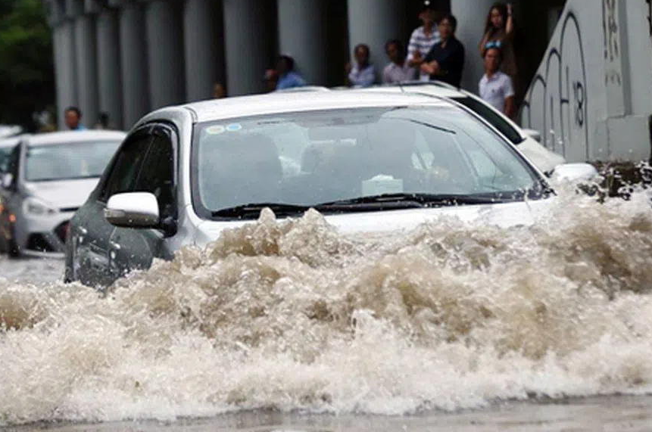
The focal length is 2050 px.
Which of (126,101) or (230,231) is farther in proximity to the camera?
(126,101)

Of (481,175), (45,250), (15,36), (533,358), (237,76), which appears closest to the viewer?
(533,358)

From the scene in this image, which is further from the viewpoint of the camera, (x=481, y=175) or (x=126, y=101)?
(x=126, y=101)

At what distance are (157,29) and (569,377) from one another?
35697 millimetres

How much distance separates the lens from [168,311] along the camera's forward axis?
891 cm

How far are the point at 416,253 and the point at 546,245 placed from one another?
609 millimetres

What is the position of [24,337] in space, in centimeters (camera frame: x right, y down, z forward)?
(-134, 54, 912)

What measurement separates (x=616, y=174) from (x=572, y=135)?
639 cm

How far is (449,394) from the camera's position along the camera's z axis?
7.86 m

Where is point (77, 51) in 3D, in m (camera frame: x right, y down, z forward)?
(-6.43, -4.27, 53.06)

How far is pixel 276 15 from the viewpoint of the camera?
45038 mm

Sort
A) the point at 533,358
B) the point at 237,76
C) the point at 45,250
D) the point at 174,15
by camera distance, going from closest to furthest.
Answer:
the point at 533,358 < the point at 45,250 < the point at 237,76 < the point at 174,15

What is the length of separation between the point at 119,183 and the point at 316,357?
337 centimetres

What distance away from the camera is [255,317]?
28.5 feet

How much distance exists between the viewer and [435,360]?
8145 mm

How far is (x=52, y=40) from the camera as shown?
7058 cm

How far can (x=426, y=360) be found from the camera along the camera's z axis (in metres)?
8.13

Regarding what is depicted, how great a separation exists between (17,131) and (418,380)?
2395 inches

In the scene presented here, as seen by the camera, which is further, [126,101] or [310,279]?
[126,101]

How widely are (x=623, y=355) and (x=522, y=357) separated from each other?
40 centimetres

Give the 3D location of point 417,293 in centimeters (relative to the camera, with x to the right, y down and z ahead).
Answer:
(38, 32, 856)

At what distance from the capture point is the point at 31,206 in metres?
23.2

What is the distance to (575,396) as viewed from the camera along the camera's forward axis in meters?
7.91
